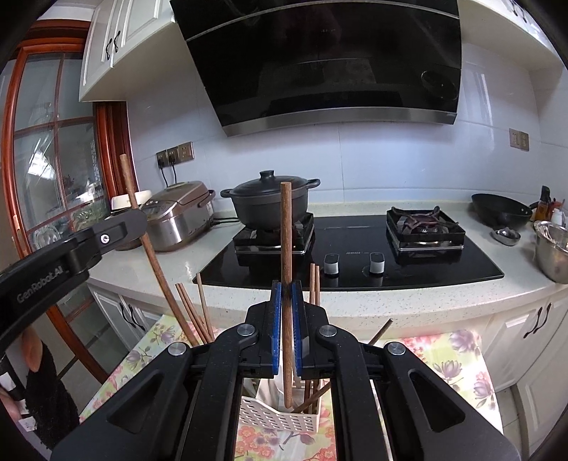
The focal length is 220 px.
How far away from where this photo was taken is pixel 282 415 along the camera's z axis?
0.196 m

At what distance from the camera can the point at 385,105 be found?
23.33 inches

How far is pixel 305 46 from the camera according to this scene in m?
0.476

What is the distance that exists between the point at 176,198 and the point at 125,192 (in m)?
0.711

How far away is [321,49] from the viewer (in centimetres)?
47.6

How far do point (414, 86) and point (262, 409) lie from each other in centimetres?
88.1

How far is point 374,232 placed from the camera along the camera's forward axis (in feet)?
2.144

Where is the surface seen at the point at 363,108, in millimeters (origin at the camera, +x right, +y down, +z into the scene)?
(264, -426, 622)

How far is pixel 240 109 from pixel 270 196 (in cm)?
40.2

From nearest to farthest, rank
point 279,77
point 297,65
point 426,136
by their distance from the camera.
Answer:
1. point 297,65
2. point 279,77
3. point 426,136

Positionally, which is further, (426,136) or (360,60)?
(426,136)

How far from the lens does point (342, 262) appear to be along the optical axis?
523mm

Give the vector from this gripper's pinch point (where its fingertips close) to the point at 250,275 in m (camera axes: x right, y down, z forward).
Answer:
(-0.085, 0.064, 0.391)

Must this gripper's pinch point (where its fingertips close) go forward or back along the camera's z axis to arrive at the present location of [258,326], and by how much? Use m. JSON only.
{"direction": "back", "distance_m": 0.046}

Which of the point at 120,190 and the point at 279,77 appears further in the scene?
the point at 120,190

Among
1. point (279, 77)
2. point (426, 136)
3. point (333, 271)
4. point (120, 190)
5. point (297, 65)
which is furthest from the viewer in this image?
point (120, 190)

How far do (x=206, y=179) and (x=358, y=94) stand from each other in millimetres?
763

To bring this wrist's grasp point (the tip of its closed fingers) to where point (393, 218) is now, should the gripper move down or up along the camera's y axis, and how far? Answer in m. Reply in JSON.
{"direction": "up", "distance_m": 0.085}

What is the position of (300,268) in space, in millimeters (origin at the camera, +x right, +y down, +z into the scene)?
(36, 82, 523)

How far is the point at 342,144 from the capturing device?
2.584 ft

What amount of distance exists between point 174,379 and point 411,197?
95.6 cm

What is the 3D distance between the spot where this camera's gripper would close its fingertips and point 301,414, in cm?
18.6

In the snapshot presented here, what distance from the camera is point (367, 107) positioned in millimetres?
616

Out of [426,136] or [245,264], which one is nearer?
[245,264]

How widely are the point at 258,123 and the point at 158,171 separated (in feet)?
2.214

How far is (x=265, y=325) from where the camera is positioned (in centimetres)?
8.3

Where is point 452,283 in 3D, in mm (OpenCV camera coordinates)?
(357, 106, 361)
